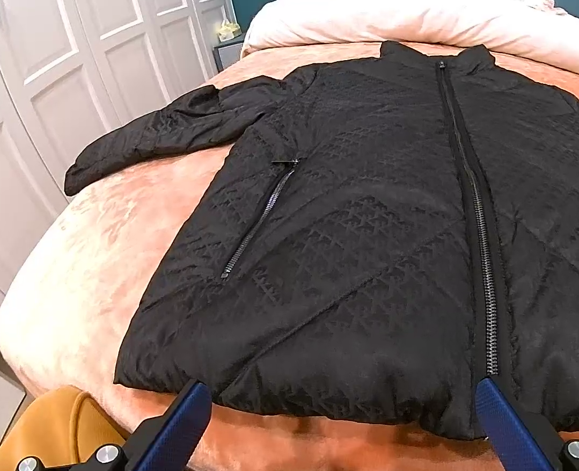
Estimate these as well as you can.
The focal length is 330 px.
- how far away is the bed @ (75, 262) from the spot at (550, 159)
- approx. 53.6 cm
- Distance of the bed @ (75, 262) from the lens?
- approx. 34.5 cm
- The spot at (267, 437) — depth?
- approx. 17.1 cm
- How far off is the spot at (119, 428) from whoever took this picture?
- approx. 19.8 cm
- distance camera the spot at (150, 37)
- approx. 129.5 cm
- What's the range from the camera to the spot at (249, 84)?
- approx. 55.7 cm
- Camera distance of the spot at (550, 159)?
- approx. 25.0 cm
